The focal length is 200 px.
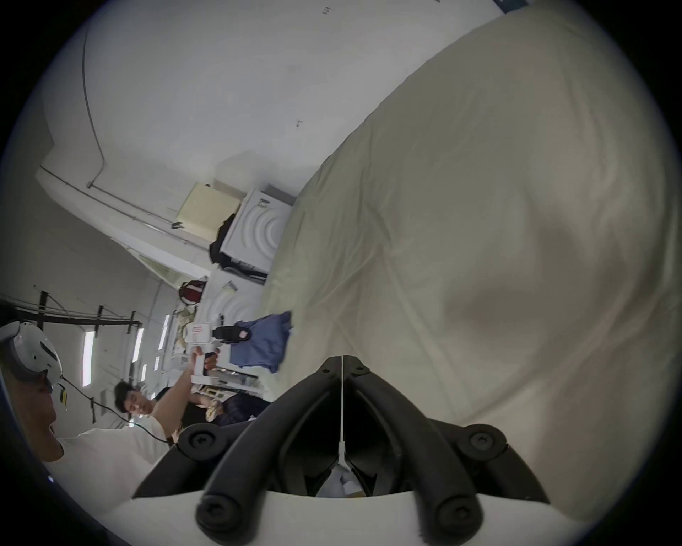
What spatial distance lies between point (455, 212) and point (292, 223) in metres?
0.949

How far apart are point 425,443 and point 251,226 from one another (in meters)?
1.414

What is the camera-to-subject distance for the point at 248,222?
4.089 feet

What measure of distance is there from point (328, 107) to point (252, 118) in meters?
0.480

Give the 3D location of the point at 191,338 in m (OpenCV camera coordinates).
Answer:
(-0.438, 0.190, 0.465)

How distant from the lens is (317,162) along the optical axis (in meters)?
1.191

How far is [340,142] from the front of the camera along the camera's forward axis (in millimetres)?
1011

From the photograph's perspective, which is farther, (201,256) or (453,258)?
(201,256)

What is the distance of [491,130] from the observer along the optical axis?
0.173m

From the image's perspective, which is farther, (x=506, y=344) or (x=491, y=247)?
(x=491, y=247)

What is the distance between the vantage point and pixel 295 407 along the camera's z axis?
6.1 cm

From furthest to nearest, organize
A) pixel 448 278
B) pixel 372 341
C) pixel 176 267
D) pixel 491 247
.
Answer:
pixel 176 267 → pixel 372 341 → pixel 448 278 → pixel 491 247

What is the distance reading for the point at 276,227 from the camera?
1357mm

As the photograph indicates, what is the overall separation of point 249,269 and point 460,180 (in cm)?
128.2

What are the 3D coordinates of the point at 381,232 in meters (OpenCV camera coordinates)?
(0.065, -0.066, 0.319)

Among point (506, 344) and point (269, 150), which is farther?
point (269, 150)

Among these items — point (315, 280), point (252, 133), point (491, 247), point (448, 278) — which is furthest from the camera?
point (252, 133)

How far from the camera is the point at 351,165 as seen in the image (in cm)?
57.9

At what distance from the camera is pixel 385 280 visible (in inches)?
10.77

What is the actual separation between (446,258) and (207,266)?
7.132ft

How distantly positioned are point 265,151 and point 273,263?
0.782 metres

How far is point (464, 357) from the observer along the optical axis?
14.6 cm

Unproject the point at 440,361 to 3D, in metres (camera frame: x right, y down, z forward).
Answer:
(0.093, 0.083, 0.164)
